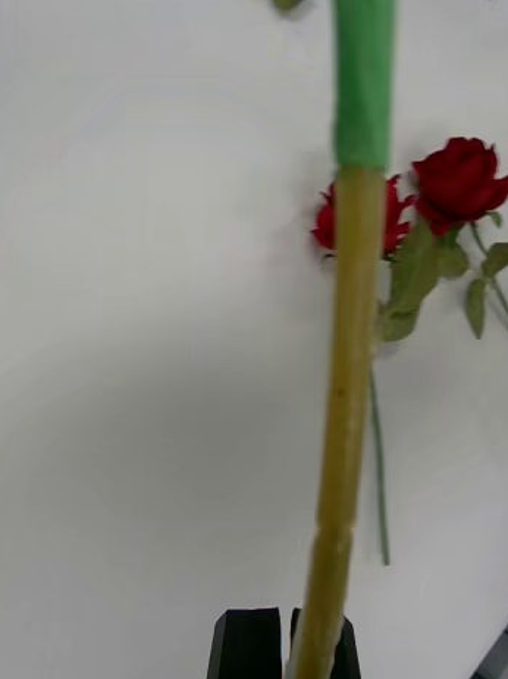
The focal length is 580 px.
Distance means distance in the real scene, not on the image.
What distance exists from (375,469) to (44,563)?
0.26m

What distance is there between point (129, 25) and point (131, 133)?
0.08 meters

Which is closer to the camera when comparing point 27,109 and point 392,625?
point 27,109

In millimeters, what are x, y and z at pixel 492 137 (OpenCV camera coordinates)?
(259, -220, 609)

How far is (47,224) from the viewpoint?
369mm

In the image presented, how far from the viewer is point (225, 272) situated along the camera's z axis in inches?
16.73

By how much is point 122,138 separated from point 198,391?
0.597 ft

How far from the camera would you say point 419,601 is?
0.47m

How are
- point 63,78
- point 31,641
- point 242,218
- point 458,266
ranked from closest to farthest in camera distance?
point 31,641, point 63,78, point 242,218, point 458,266

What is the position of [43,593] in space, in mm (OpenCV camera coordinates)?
(-122, 147, 339)

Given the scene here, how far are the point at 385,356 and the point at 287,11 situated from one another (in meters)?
0.31

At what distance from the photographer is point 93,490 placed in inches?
14.18

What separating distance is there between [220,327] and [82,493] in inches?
5.66

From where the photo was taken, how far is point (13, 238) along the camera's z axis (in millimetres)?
358

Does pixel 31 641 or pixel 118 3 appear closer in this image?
pixel 31 641

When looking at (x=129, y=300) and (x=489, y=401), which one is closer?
(x=129, y=300)

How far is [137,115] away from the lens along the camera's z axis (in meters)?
0.41

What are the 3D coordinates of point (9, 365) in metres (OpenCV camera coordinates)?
(-0.144, 0.015, 0.347)

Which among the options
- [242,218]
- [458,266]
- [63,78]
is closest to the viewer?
[63,78]

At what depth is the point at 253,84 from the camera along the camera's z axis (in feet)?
1.51

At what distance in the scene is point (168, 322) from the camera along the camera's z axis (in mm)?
398

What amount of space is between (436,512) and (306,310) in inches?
8.45

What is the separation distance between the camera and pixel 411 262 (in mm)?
434
